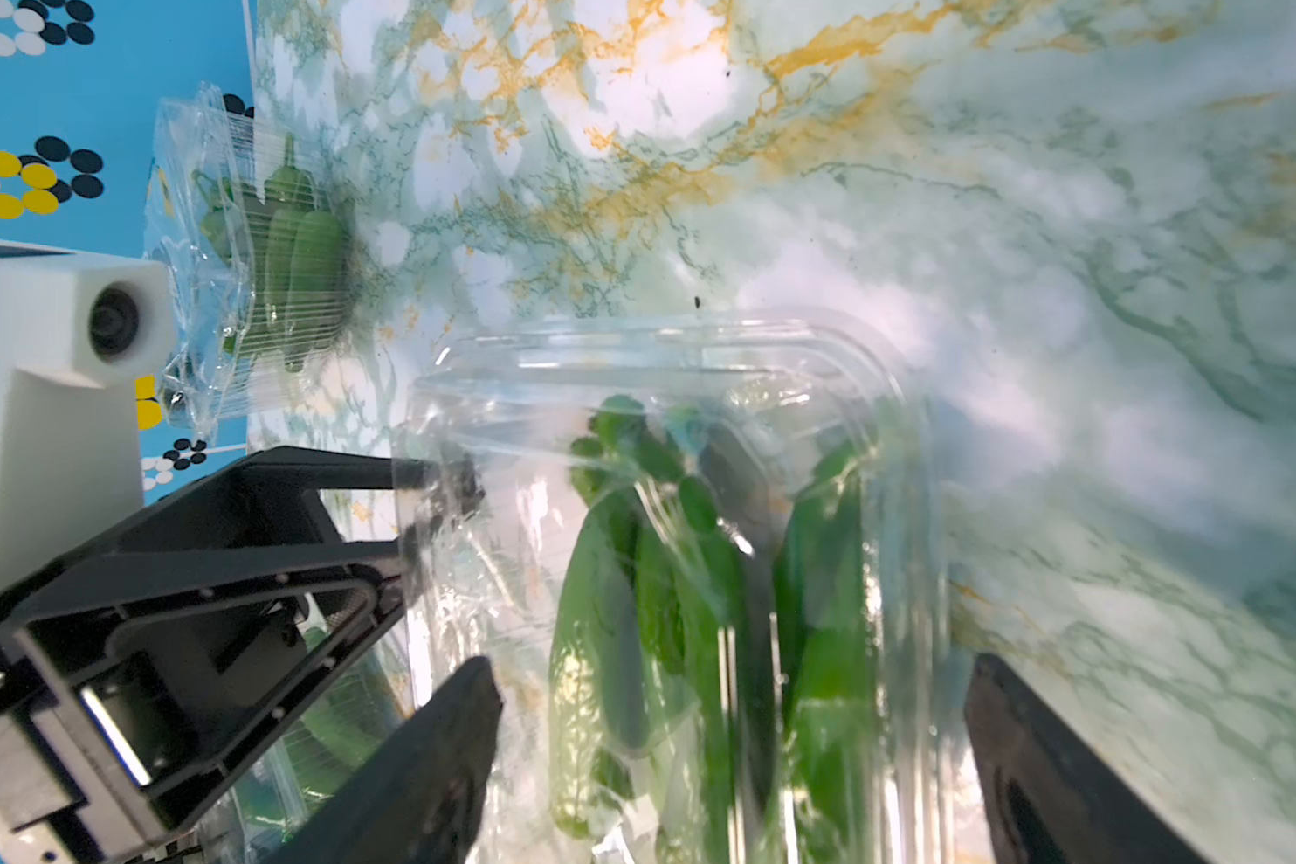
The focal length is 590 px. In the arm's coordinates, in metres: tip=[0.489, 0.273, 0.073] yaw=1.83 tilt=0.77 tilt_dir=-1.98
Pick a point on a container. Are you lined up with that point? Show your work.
Container: at (749, 724)
Where the gripper would land if it went straight down: (771, 646)
Offset right in the picture ≈ -0.004 m
Offset up in the picture ≈ -0.014 m
Picture right, in the arm's axes = (cos(yaw), sin(yaw)) = (cos(1.83), sin(1.83)) = (-0.256, 0.967)
Picture up, in the arm's axes = (-sin(yaw), cos(yaw)) = (-0.967, -0.256)
Move = offset right × picture right + offset up × picture up = -0.004 × (-0.256, 0.967) + (-0.014) × (-0.967, -0.256) = (0.015, 0.000) m
Goal = tip + move = (0.489, 0.273) + (0.015, 0.000) = (0.504, 0.273) m
Distance to move = √(0.015² + 0.000²) = 0.015 m
Lined up (within 0.02 m)? 0.015 < 0.02, so yes
